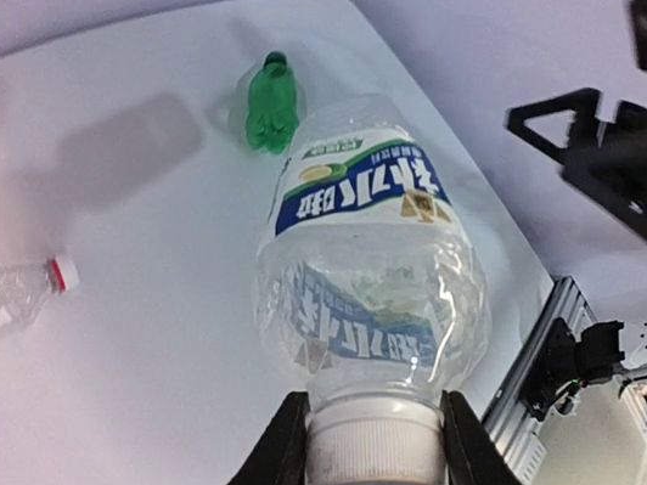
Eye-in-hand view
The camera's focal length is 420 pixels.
Checking the white cap at [369, 441] against the blue-white label at [328, 316], the one with less depth is the white cap.
Measured from the camera, the farther of the labelled bottle at [371, 314] and the green bottle at [271, 119] is the green bottle.
The span of the green bottle at [271, 119] from edge to edge is 55 millimetres.
